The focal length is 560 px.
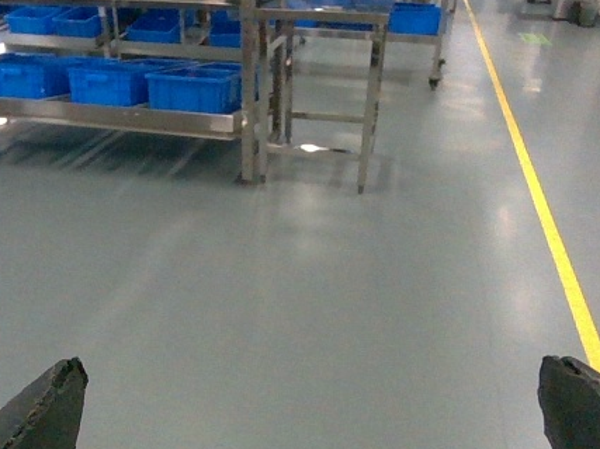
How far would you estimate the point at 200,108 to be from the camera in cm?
242.1

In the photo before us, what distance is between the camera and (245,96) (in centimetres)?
248.4

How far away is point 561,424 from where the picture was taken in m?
0.10

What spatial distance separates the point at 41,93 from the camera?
2593 mm

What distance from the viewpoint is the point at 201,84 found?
7.792 feet

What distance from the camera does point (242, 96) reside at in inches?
97.79

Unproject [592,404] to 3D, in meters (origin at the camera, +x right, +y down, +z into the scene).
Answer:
(0.045, 0.028, 0.088)

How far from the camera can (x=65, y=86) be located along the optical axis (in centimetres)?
274.9

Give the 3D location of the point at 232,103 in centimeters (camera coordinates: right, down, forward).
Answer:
(-30.1, -54.0, 253.1)

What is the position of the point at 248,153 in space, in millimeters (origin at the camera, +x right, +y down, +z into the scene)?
(-239, -324, 2599)

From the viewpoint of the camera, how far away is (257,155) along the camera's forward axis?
264.4cm

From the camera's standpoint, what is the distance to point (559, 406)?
0.10m
